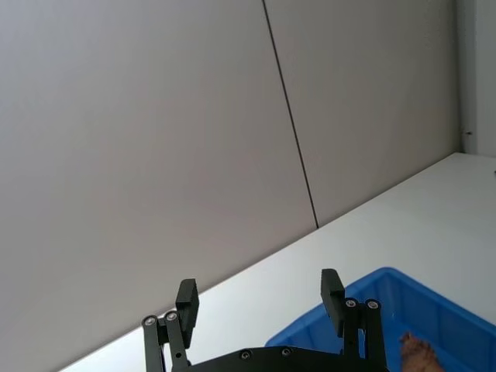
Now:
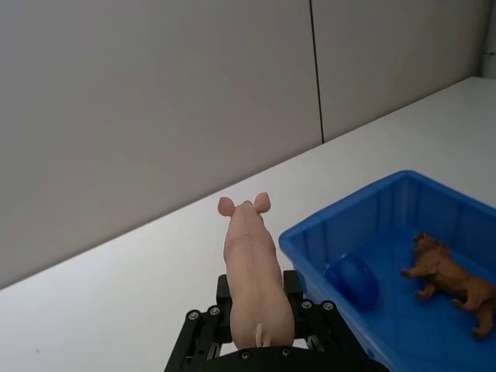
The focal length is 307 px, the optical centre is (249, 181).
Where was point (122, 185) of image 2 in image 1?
[126, 285]
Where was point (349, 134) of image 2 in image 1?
[342, 218]
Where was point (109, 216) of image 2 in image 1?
[113, 316]
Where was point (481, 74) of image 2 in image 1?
[464, 151]
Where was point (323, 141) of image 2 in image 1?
[318, 226]
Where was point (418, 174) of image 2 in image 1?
[398, 271]
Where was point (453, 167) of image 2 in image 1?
[441, 252]
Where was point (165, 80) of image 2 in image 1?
[164, 189]
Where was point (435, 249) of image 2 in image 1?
[419, 352]
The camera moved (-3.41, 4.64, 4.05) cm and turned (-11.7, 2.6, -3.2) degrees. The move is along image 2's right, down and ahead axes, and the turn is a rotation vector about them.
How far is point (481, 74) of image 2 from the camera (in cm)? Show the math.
Match in image 1: (464, 151)
Lens distortion: small
Corrected for the turn = (464, 151) rotated by (11.7, -2.6, 3.2) degrees = (454, 100)
Parallax in x = 454 − 481 = -27 px
Pixels from centre = 454 − 249 = 205 px
Depth = (focal length × move right − pixels from centre × move ahead) / parallax = (307 × (-3.41) − 205 × 4.05) / (-27) = (-1046.87 − 830.25) / (-27) = -1877.12 / (-27) = 69.5 cm
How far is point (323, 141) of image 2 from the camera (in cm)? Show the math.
Match in image 1: (318, 226)
Lens distortion: small
Corrected for the turn = (318, 226) rotated by (11.7, -2.6, 3.2) degrees = (302, 166)
Parallax in y = 166 − 141 = 25 px
Pixels from centre = 166 − 181 = -15 px
Depth = (focal length × move down − pixels from centre × move ahead) / parallax = (307 × 4.64 − (-15) × 4.05) / 25 = (1424.48 − (-60.75)) / 25 = 1485.23 / 25 = 59.4 cm
